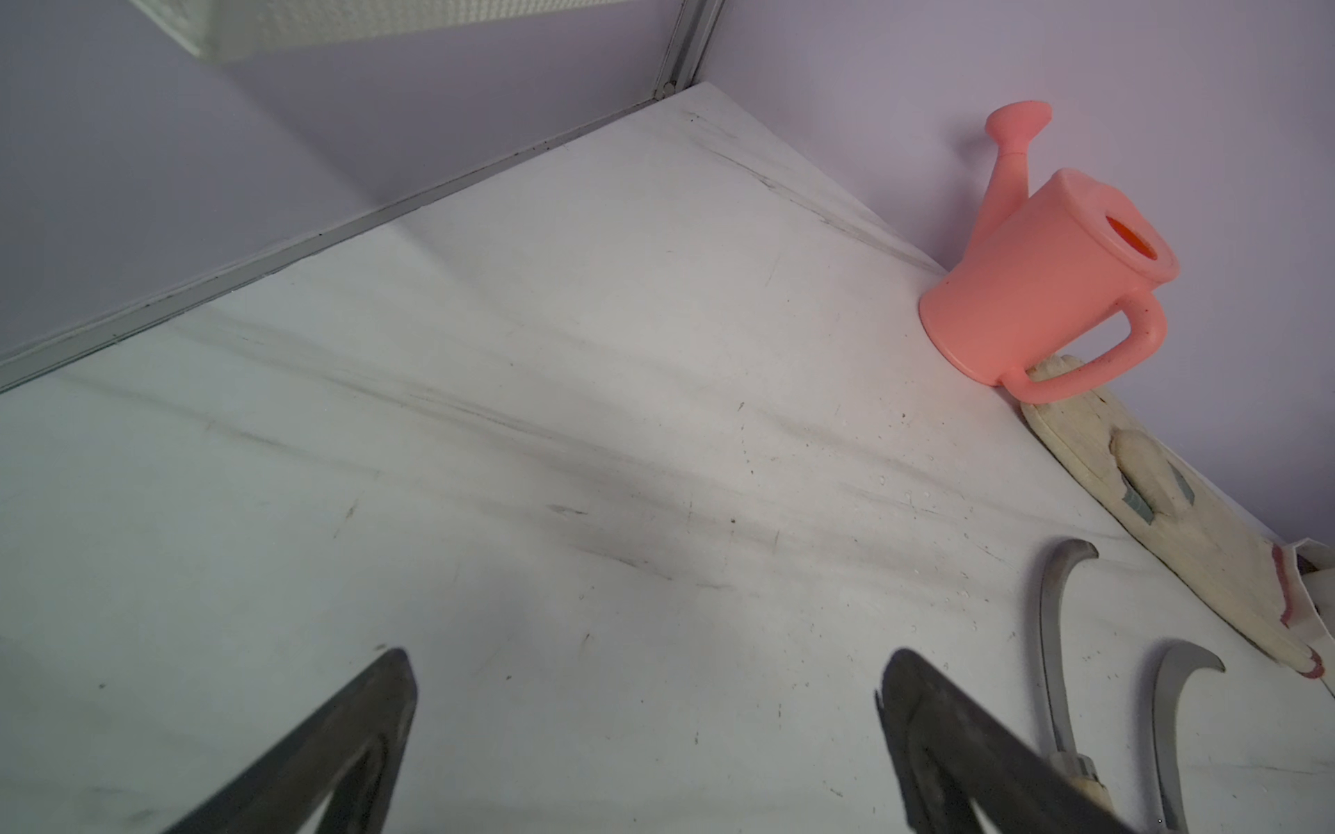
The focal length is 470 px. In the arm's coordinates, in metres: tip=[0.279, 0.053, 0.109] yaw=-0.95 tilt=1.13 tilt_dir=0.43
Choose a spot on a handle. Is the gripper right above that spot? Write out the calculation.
Handle: at (1142, 308)
Spot straight below the gripper: (559, 717)
Error right in the picture: about 0.315 m
Error up in the picture: about 0.200 m
Picture right, in the arm's axes = (cos(yaw), sin(yaw)) = (cos(-0.95), sin(-0.95)) = (0.582, -0.813)
Picture up, in the arm's axes = (-sin(yaw), cos(yaw)) = (0.813, 0.582)
Move = error right * picture right + error up * picture up = 0.315 * (0.582, -0.813) + 0.200 * (0.813, 0.582) = (0.346, -0.140) m
Goal = tip + move = (0.279, 0.053) + (0.346, -0.140) = (0.625, -0.087) m
Length of the move = sqrt(0.346^2 + (-0.140)^2) = 0.373 m
Lined up (within 0.02 m)? 0.373 >= 0.02, so no
